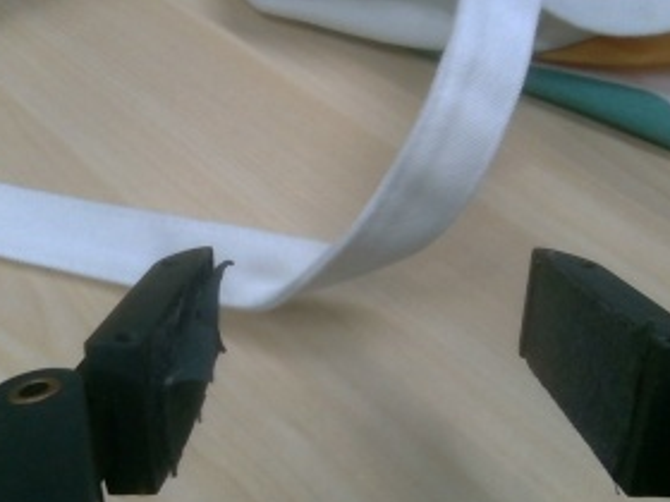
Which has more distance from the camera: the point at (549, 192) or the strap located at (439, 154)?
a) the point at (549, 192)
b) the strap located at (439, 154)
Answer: a) the point at (549, 192)
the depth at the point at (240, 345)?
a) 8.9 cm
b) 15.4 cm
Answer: b) 15.4 cm
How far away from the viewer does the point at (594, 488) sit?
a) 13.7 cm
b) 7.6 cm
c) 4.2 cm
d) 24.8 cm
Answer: a) 13.7 cm
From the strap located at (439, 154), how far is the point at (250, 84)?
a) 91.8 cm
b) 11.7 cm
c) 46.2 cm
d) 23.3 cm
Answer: b) 11.7 cm
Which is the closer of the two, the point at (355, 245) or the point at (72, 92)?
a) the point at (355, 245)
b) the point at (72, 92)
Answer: a) the point at (355, 245)
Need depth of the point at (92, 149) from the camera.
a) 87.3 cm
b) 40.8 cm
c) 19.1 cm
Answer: c) 19.1 cm
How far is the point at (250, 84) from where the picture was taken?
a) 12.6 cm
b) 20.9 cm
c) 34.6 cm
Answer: b) 20.9 cm
